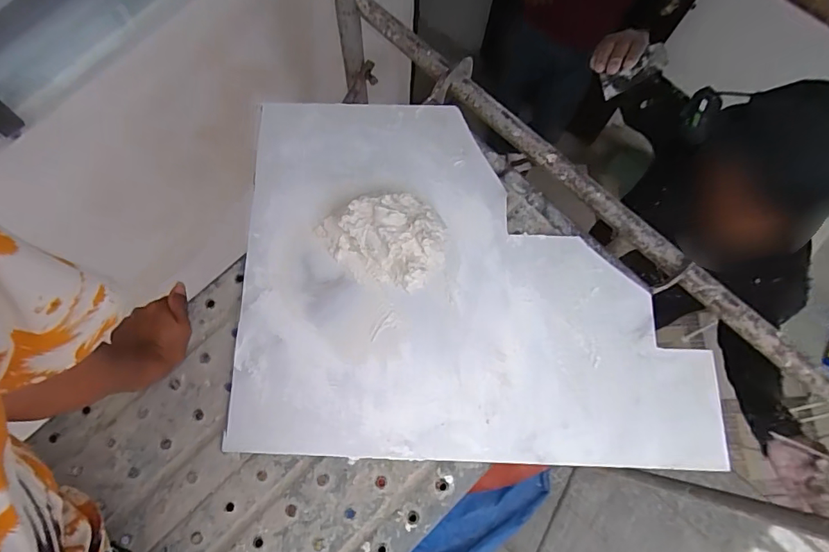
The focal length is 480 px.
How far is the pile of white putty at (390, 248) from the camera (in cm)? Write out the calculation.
Edge pixels: (316, 234), (447, 234)
Actual span: about 16.6 cm
Apparent span = 447 - 316 = 131 px
Distance from the camera = focal length * actual span / apparent span = 480 * 16.6 / 131 = 60.8 cm
